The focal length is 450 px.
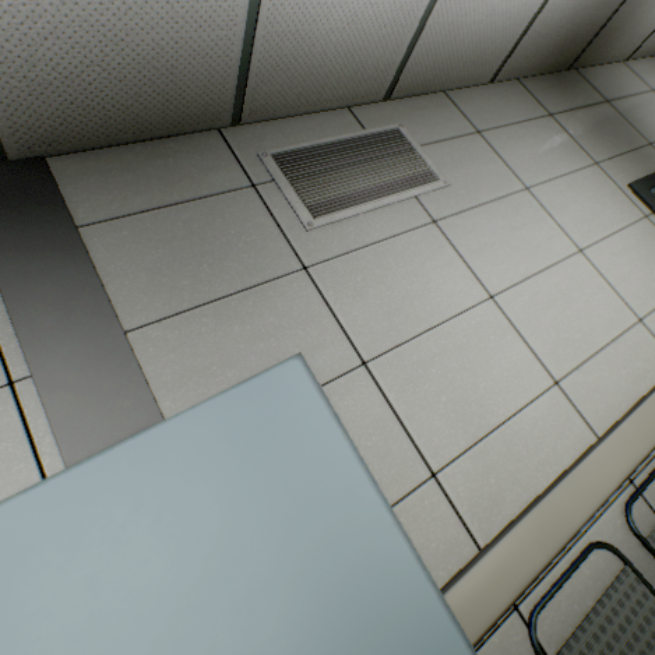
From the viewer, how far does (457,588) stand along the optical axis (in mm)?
1520

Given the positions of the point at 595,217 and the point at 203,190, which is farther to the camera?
the point at 595,217

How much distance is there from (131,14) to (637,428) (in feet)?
8.63

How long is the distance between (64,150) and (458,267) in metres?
1.84

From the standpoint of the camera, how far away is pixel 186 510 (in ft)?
4.12

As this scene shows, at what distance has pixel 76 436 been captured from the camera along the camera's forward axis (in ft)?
4.53

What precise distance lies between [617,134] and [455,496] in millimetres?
3195

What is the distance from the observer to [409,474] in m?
1.68

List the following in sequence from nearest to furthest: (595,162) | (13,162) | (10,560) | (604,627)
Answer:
(10,560), (604,627), (13,162), (595,162)

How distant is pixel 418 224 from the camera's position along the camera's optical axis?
2.27 m

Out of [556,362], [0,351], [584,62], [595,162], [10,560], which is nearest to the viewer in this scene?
[10,560]

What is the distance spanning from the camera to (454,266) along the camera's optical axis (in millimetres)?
2216

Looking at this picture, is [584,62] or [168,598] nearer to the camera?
[168,598]

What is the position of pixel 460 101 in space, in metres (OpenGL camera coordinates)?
(0.89, 1.52, -2.89)

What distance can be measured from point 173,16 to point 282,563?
1831mm

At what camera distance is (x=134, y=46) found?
1.56m

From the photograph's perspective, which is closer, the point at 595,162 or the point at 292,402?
the point at 292,402

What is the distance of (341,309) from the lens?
190cm

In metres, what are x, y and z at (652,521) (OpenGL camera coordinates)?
(1.35, -0.80, -1.92)

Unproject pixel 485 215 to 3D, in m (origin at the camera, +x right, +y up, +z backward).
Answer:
(0.88, 0.63, -2.46)

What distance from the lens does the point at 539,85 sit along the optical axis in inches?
131

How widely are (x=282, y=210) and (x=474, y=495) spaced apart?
143cm

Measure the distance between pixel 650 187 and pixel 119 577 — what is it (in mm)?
3748
